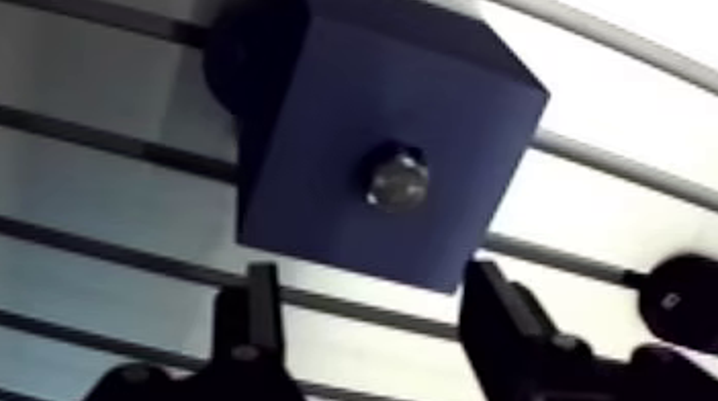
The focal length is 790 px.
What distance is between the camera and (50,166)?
0.29 meters

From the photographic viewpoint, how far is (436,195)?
0.778ft

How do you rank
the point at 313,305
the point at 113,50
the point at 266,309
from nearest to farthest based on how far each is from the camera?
the point at 266,309
the point at 113,50
the point at 313,305

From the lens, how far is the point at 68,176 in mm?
296

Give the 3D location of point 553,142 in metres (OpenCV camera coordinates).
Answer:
(0.081, -0.024, 0.320)

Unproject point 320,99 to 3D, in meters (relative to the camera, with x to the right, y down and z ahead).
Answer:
(-0.011, -0.028, 0.217)

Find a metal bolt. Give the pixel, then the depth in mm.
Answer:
(395, 181), 225 mm

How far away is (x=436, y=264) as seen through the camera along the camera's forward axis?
9.87 inches

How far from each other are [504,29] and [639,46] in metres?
0.06

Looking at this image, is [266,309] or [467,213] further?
[467,213]

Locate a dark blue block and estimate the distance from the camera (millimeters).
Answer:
[365,88], 217 millimeters

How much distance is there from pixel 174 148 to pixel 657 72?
0.20 meters

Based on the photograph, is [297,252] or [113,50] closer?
[297,252]

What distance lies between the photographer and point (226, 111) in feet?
0.95

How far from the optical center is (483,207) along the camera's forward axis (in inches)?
9.52

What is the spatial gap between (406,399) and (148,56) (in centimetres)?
21.1

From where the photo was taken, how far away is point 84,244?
0.32 m

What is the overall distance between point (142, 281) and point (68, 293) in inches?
1.34

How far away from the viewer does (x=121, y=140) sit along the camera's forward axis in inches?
11.67
